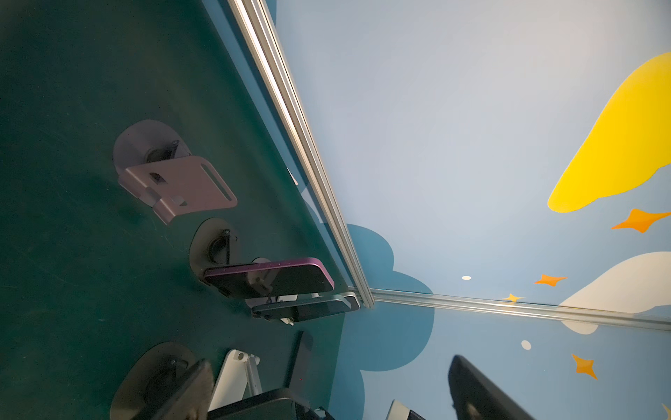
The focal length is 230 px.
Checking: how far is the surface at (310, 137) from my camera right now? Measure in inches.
The depth is 15.3 inches.
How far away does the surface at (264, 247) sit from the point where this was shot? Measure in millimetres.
427 millimetres, roughly.
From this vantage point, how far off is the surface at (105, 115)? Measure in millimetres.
The surface at (105, 115) sits about 210 millimetres away.
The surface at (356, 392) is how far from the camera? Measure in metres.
0.794 metres, roughly.
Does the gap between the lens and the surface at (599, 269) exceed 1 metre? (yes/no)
No.
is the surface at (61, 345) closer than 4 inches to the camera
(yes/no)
No.
